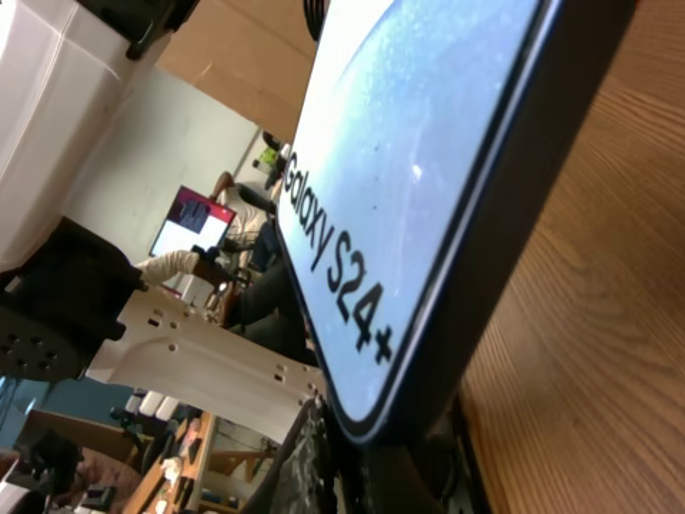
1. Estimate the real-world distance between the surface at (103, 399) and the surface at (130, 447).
Around 1165 millimetres, point to point.
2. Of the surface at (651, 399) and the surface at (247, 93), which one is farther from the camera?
My answer is the surface at (247, 93).
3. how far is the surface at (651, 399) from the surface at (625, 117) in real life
~318 millimetres
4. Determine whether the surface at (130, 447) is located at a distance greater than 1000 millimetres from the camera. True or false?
True
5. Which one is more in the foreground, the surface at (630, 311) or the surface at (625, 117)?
The surface at (630, 311), I think.
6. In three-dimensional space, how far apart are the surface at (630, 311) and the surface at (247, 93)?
678 millimetres or so.
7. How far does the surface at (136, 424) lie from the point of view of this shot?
2496 millimetres or so.
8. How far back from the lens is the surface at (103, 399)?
The depth is 3361 millimetres.
